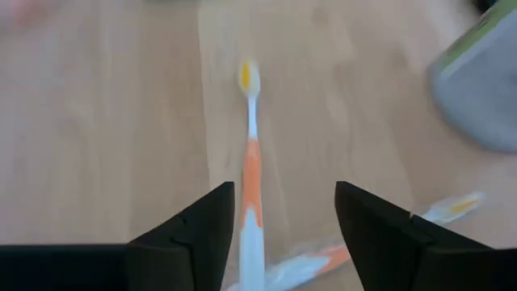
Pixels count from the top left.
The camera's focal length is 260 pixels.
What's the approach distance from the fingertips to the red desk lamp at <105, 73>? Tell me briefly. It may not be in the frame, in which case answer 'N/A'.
N/A
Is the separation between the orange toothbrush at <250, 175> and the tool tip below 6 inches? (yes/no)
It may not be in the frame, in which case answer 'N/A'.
yes
